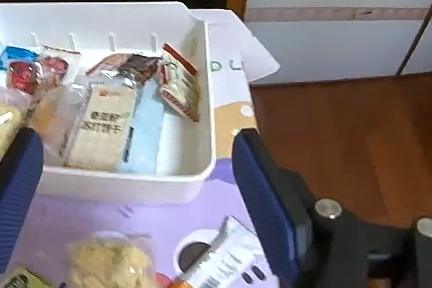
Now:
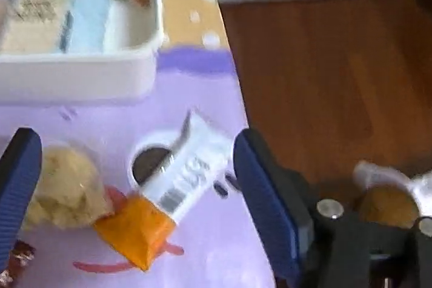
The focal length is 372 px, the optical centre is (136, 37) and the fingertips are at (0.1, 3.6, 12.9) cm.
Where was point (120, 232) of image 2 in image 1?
out of view
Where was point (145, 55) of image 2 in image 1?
[200, 180]
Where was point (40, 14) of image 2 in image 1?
[106, 127]
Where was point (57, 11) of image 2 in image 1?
[120, 125]
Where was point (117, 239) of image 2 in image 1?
out of view
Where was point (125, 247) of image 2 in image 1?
out of view
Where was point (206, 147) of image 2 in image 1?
[239, 247]
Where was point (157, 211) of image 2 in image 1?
out of view
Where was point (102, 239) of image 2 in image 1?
out of view
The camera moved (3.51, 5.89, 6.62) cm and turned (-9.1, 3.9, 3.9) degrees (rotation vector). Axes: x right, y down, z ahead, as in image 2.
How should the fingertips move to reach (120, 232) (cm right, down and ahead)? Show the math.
Same point in image 1: out of view, so can't triangulate
Depth by eye ≈ 24.5 cm
Right of the camera ≈ -1.2 cm
Down from the camera ≈ 14.2 cm
From the fingertips = (right, down, depth) - fingertips = (-1.2, 14.2, 24.5) - (0.1, 3.6, 12.9) = (-1.3, 10.6, 11.6) cm
Between the fingers? no
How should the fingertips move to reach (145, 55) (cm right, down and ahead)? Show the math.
Same point in image 1: (200, 180)
Lens distortion: too large to triangulate
Depth by eye ≈ 26.1 cm
Right of the camera = (x - centre x) × depth / focal length = (145 - 136) × 26.1 / 372 = 0.6 cm
Down from the camera = (y - centre y) × depth / focal length = (55 - 37) × 26.1 / 372 = 1.3 cm
From the fingertips = (right, down, depth) - fingertips = (0.6, 1.3, 26.1) - (0.1, 3.6, 12.9) = (0.5, -2.3, 13.2) cm
Between the fingers? no
